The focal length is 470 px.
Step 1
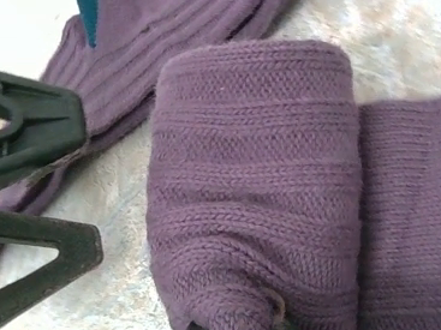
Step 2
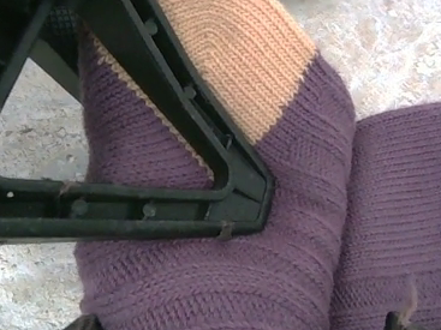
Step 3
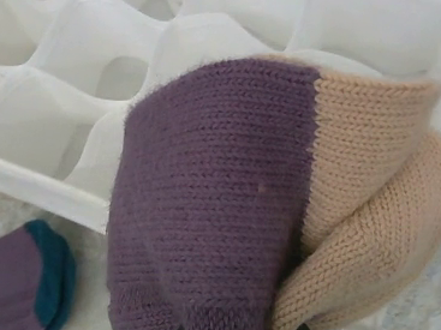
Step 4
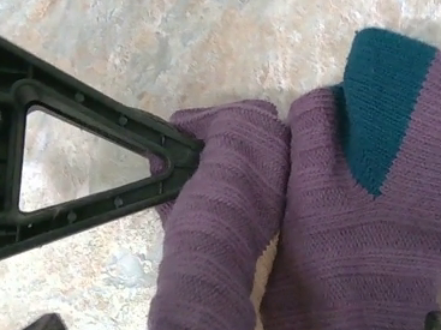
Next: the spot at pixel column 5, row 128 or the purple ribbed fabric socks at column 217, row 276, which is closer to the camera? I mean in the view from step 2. the purple ribbed fabric socks at column 217, row 276
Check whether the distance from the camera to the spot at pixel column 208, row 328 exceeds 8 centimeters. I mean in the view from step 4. yes
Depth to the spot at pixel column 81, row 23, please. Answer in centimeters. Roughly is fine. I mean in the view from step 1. 25 centimeters
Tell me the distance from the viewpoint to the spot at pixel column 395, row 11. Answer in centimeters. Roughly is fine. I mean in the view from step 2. 18 centimeters
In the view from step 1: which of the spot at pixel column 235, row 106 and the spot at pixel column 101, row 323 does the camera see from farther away the spot at pixel column 101, row 323
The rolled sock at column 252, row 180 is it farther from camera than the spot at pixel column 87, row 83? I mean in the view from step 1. no
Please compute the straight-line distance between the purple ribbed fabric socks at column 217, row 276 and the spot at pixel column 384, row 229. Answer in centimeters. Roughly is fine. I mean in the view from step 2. 5 centimeters
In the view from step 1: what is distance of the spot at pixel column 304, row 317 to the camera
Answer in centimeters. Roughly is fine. 9 centimeters
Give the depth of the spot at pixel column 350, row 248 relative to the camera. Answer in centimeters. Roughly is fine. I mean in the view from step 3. 8 centimeters
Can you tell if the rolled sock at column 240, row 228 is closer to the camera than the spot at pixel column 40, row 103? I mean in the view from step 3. yes
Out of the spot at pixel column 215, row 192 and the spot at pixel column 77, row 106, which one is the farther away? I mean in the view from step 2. the spot at pixel column 77, row 106
